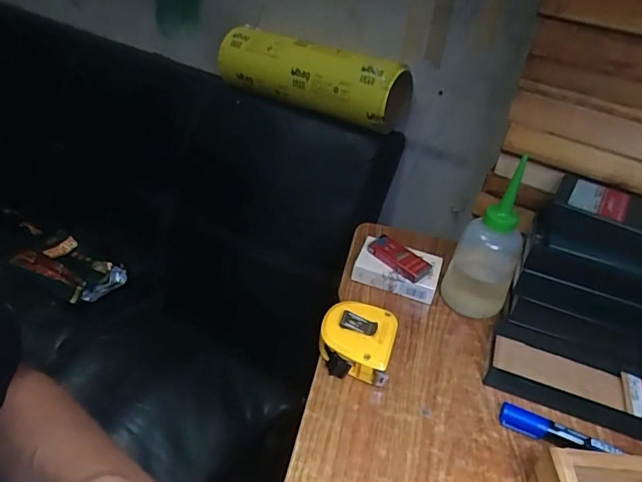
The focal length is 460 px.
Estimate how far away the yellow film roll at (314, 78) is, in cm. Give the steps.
Edges: (217, 55), (411, 100)
Actual size: about 31.9 cm
Size in pixels = sqrt((411 - 217)^2 + (100 - 55)^2) = 199 px
Distance = focal length * actual size / size in pixels = 460 * 31.9 / 199 = 73.7 cm
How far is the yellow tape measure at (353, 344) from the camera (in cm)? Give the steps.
Edges: (358, 301), (342, 378)
Actual size: about 7.1 cm
Size in pixels = sqrt((358 - 342)^2 + (378 - 301)^2) = 79 px
Distance = focal length * actual size / size in pixels = 460 * 7.1 / 79 = 41.3 cm
